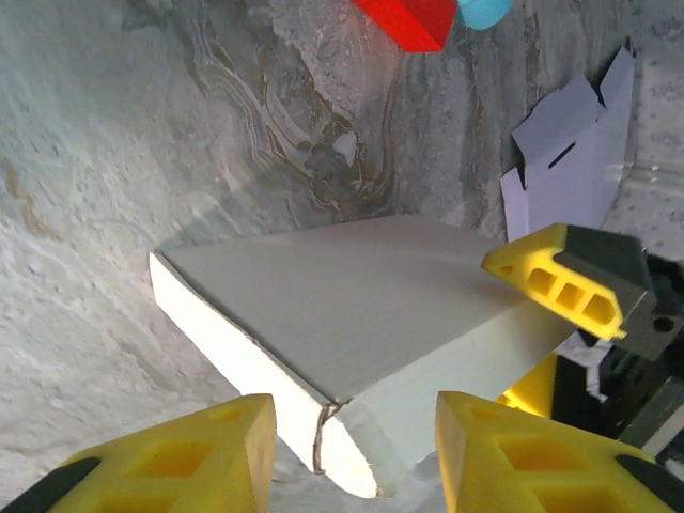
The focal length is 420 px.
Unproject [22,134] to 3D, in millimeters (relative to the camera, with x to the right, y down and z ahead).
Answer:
(-120, -45, 153)

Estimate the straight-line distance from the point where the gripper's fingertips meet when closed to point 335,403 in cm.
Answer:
2.5

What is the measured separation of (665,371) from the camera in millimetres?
156

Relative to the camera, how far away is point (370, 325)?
0.156 metres

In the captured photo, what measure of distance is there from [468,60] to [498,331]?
240 millimetres

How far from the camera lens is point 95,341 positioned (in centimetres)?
19.4

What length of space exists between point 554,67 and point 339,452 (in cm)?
44.9

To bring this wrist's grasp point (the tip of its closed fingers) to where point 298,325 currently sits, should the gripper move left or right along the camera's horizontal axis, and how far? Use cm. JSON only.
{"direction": "left", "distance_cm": 1.9}

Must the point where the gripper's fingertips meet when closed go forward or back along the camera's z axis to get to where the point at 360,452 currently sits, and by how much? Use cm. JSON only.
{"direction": "forward", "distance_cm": 2.0}

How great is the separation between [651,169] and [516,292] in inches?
31.09

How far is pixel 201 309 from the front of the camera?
0.166 m

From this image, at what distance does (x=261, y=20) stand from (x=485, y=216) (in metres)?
0.293

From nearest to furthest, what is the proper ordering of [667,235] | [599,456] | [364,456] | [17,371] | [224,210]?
[599,456]
[364,456]
[17,371]
[224,210]
[667,235]

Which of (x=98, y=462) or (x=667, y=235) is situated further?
(x=667, y=235)

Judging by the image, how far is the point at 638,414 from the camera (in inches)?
6.33

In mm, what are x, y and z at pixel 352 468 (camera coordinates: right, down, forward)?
(1, 59, 117)

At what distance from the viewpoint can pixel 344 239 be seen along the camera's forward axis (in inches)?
9.60

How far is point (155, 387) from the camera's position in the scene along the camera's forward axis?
22.3cm

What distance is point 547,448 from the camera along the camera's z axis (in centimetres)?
6.9

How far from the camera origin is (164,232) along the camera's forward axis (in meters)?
0.201

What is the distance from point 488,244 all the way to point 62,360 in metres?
0.237

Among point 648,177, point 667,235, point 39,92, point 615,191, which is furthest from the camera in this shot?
point 648,177

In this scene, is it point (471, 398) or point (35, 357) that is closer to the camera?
point (471, 398)

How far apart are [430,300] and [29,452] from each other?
0.635 feet

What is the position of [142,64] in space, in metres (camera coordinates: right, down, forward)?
(-0.085, -0.080, 0.173)

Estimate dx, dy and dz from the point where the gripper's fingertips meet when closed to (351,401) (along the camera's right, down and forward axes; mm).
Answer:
(0, 6, 25)

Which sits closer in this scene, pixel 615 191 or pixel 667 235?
pixel 615 191
